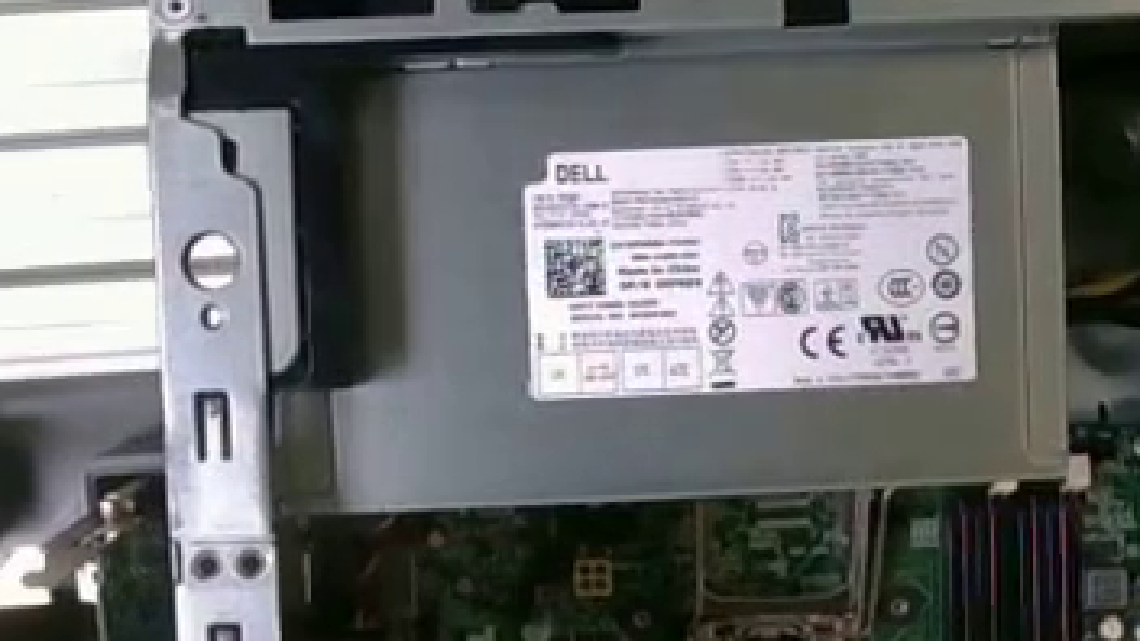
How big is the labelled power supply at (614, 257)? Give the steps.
Real span: about 12.3 cm
Opposite edges: (355, 269), (1061, 239)
Span in pixels = sqrt((1061 - 355)^2 + (269 - 239)^2) = 707 px
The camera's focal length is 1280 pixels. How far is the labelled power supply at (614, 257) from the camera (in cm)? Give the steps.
Depth = focal length * real span / span in pixels = 1280 * 12.3 / 707 = 22.3 cm
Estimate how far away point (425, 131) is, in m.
0.221
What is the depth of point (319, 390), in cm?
21.9
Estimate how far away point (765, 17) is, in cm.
21.1
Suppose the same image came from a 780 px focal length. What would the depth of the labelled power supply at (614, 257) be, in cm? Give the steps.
Depth = focal length * real span / span in pixels = 780 * 12.3 / 707 = 13.6 cm
